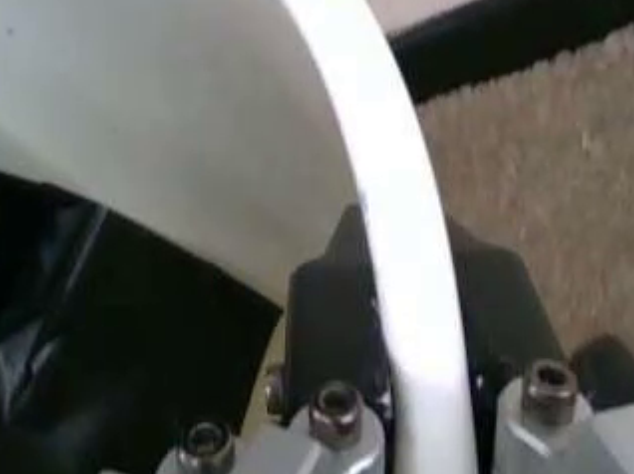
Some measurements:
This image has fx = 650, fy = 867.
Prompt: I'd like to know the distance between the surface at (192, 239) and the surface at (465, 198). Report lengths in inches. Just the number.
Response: 8.2

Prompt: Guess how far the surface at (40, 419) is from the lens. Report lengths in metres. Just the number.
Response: 0.242

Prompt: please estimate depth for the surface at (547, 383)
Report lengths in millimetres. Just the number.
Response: 91

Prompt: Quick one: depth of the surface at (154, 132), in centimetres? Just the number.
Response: 22.3

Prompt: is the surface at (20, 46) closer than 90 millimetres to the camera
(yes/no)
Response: No.

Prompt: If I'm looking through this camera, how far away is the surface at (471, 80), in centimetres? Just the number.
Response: 41.9

